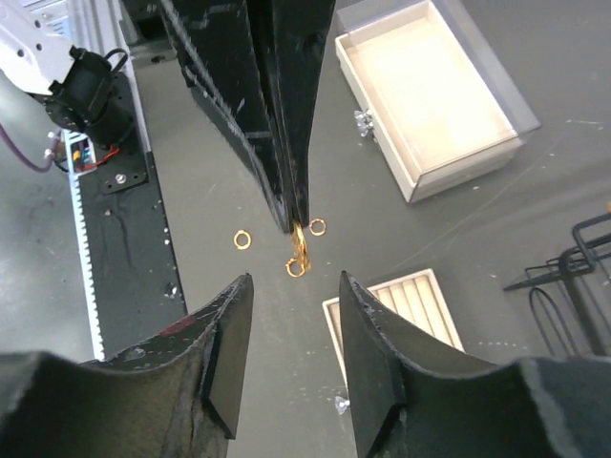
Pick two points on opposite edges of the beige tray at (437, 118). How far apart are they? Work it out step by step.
Real span ≈ 13.9 cm
Edges: (373, 124), (477, 73)
Span in the image = sqrt((477 - 373)^2 + (124 - 73)^2) = 116 px
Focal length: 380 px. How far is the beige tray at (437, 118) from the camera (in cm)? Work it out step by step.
Distance from the camera = focal length * real span / span in the image = 380 * 13.9 / 116 = 45.5 cm
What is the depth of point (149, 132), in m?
0.558
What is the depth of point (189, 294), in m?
0.485
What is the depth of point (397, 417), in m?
0.065
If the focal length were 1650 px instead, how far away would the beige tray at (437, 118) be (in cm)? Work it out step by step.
Distance from the camera = focal length * real span / span in the image = 1650 * 13.9 / 116 = 197.7 cm
